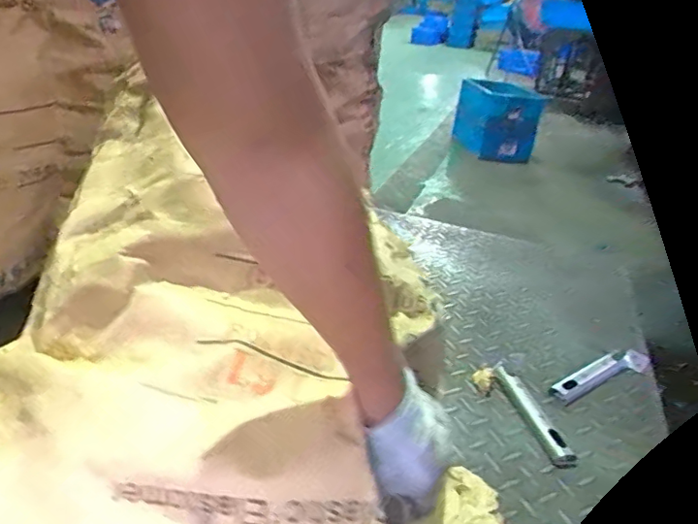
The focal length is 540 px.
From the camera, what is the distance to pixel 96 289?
1.429 ft

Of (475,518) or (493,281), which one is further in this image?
(493,281)

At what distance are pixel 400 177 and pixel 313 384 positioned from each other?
2138 mm

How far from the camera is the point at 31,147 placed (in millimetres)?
662

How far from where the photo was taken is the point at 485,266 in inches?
40.64

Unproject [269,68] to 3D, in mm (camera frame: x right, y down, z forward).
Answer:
(-38, -93, 259)

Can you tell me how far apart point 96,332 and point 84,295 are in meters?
0.032

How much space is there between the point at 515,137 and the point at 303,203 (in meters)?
2.589

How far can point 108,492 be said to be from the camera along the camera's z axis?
35.0 centimetres

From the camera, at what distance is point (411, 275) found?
507 mm

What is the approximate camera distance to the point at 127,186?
468 millimetres

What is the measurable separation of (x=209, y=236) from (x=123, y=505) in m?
0.207

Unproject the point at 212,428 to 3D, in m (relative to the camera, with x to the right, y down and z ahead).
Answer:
(-0.091, 0.112, 0.361)

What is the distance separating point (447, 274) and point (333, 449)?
0.691 meters

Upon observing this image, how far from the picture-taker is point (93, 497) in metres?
0.350

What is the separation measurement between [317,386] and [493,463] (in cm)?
30.6

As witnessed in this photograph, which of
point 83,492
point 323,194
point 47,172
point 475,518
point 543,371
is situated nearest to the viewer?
point 323,194

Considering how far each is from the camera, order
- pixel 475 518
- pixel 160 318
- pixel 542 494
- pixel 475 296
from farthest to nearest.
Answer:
pixel 475 296 > pixel 542 494 > pixel 475 518 > pixel 160 318

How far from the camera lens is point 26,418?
39.9 cm

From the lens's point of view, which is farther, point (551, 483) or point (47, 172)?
point (47, 172)

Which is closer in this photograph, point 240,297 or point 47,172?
point 240,297

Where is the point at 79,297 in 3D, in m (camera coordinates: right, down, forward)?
(-0.219, 0.029, 0.435)

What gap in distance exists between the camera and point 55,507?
0.356m
